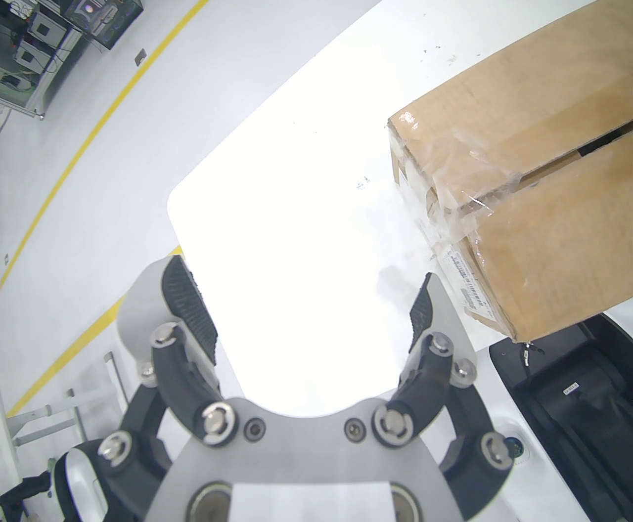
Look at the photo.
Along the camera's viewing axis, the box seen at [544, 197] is 7 inches out.
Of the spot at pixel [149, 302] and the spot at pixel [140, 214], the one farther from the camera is the spot at pixel [140, 214].
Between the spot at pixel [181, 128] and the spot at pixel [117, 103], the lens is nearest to the spot at pixel [181, 128].
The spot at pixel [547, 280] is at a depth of 7 inches.
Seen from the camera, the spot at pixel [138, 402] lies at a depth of 3 inches.
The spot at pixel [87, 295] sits 66 inches from the camera.
